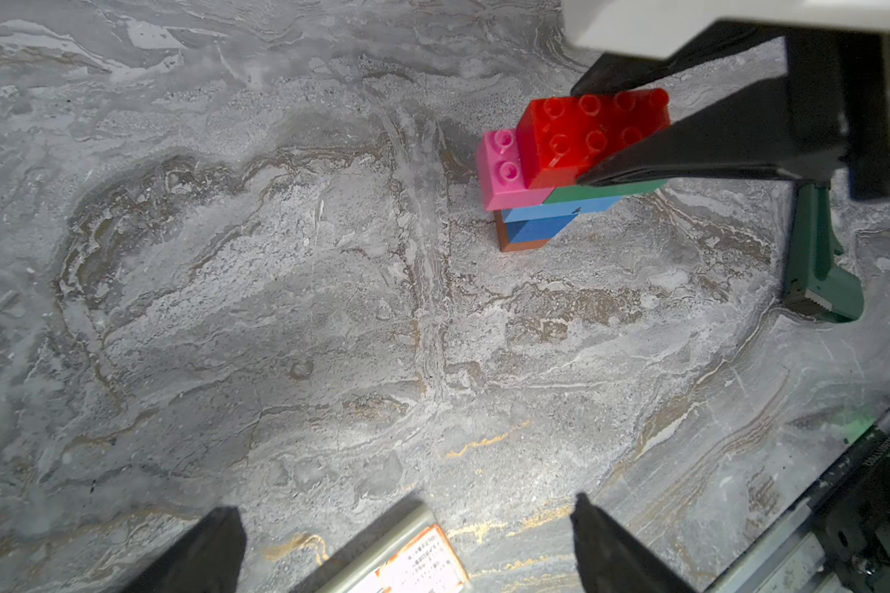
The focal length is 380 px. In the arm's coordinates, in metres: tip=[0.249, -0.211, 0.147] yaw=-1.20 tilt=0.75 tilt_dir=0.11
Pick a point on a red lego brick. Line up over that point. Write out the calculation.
Red lego brick: at (571, 131)
Spot straight below the gripper: (357, 465)
Offset right in the picture: about 0.080 m
Offset up in the picture: about 0.143 m
Picture right, in the arm's axes = (cos(yaw), sin(yaw)) = (cos(-1.20), sin(-1.20)) = (0.362, -0.932)
Picture up, in the arm's axes = (-sin(yaw), cos(yaw)) = (0.932, 0.362)
Move = offset right * picture right + offset up * picture up = 0.080 * (0.362, -0.932) + 0.143 * (0.932, 0.362) = (0.162, -0.023) m
New position = tip + move = (0.249, -0.211) + (0.162, -0.023) = (0.411, -0.234) m
Length of the move = sqrt(0.162^2 + (-0.023)^2) = 0.164 m
Already lined up (within 0.02 m)? 0.164 >= 0.02, so no
